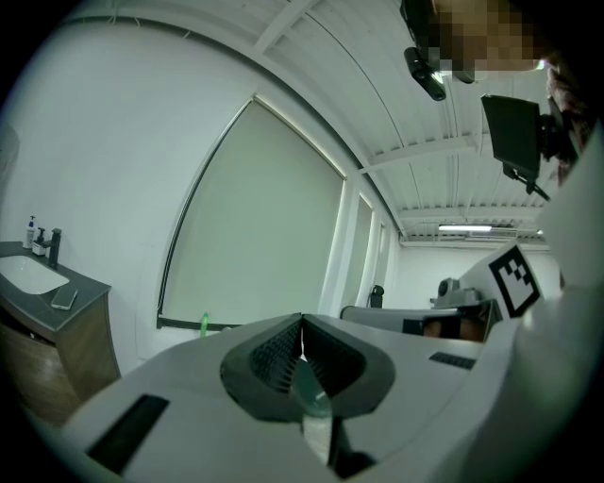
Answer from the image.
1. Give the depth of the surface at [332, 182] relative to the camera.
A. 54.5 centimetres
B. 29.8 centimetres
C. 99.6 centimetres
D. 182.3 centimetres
D
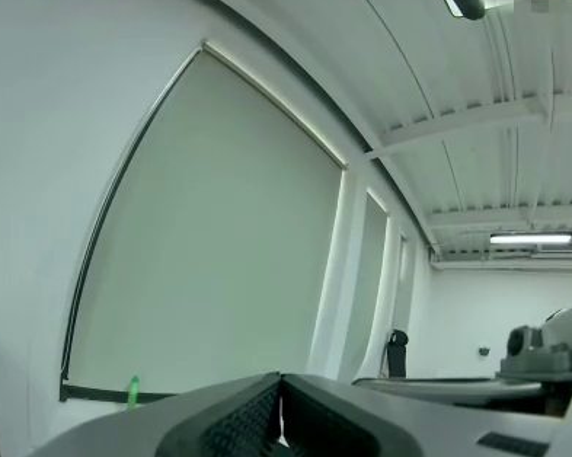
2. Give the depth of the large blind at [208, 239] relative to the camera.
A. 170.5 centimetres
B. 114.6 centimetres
B
